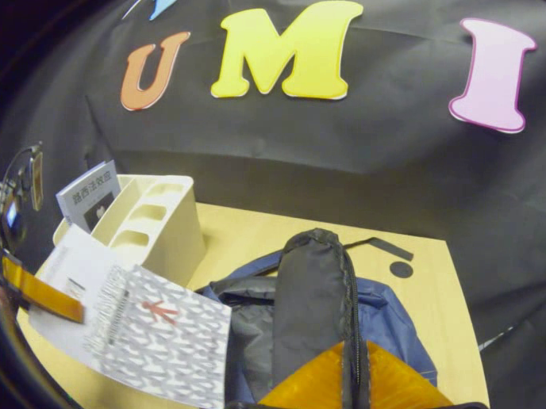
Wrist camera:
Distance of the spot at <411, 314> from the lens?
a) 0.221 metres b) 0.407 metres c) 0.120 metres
b) 0.407 metres
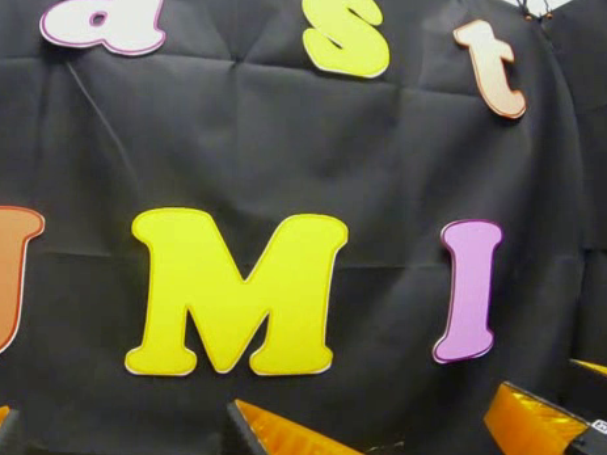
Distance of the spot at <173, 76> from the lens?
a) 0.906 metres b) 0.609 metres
b) 0.609 metres
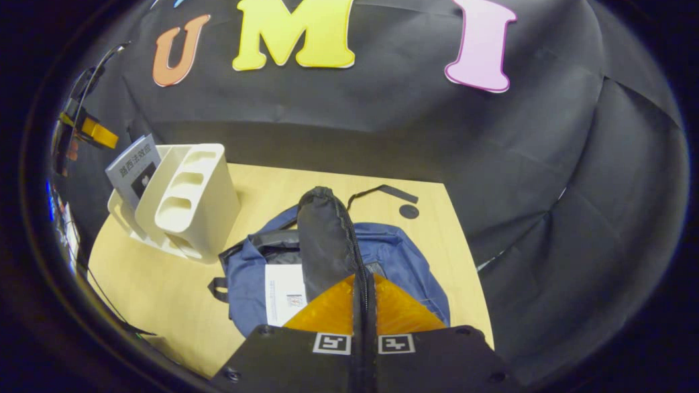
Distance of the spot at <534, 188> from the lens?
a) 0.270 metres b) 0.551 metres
b) 0.551 metres
